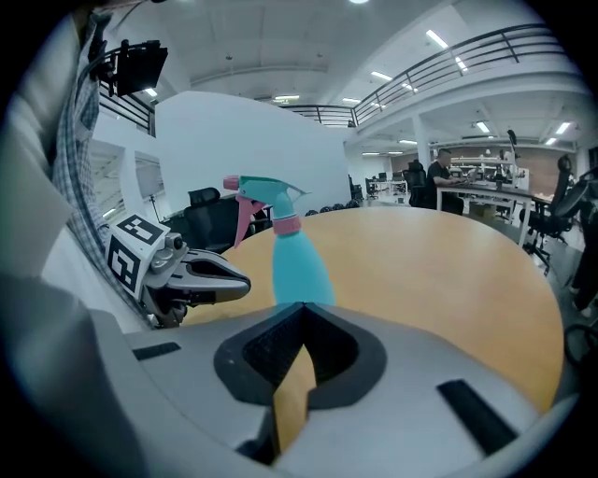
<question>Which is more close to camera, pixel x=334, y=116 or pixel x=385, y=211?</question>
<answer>pixel x=385, y=211</answer>
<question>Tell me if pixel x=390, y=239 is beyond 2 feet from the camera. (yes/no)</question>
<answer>no</answer>
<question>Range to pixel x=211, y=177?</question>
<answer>7.2 feet</answer>
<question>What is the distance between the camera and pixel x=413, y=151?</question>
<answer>12.7 feet</answer>
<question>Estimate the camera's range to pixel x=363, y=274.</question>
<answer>0.8 feet</answer>
